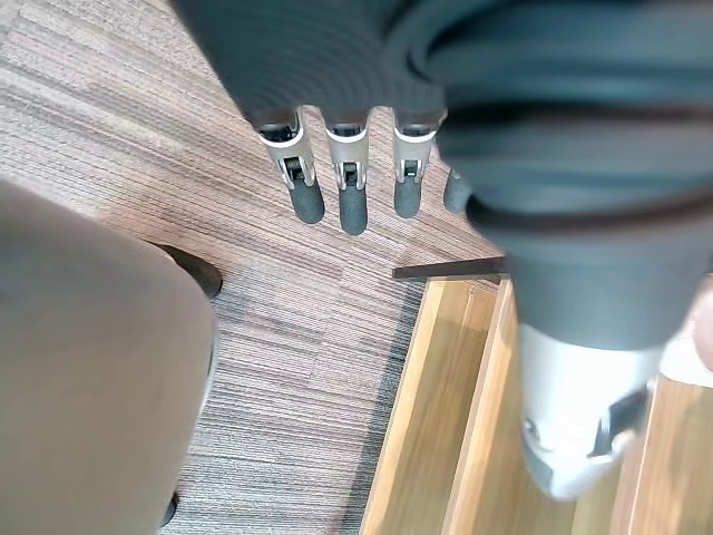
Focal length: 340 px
Depth-wise, how much farther is the spot at pixel (673, 511) than the spot at pixel (543, 483)? Reply in plain English.
Answer: 171 mm, approximately.
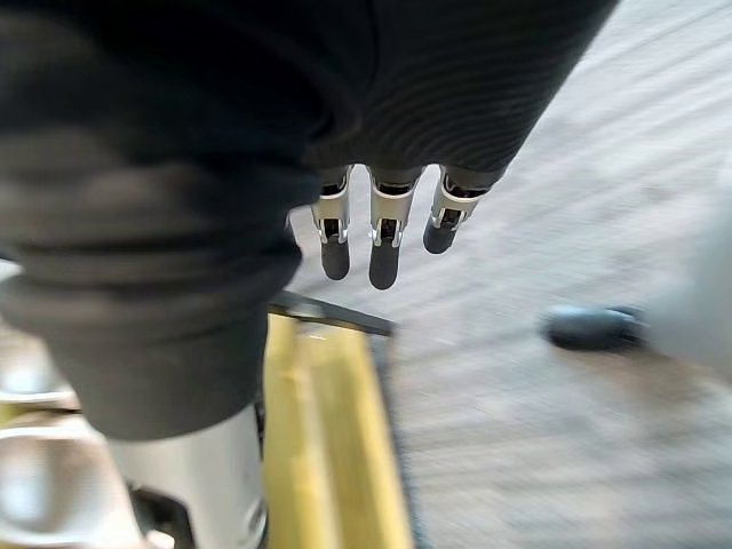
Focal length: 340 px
Depth-wise, how much farther is the spot at pixel (618, 265) than the spot at pixel (112, 367)? Reply in plain English.
Answer: 458 mm, approximately.
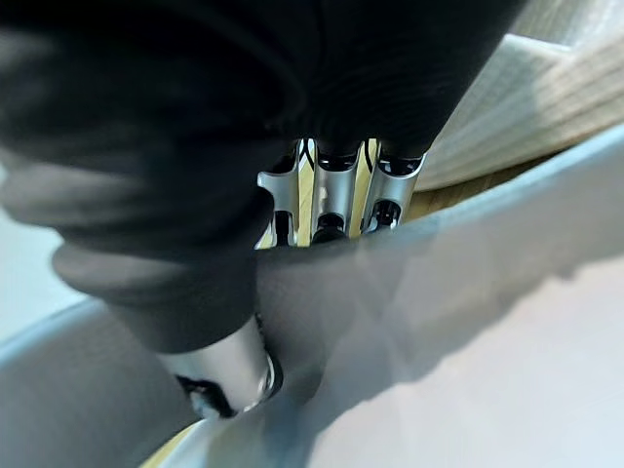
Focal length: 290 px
Depth-wise, how much farther is the spot at pixel (385, 311) than the spot at pixel (37, 148)? Reply in plain English.
Answer: 64 mm, approximately.
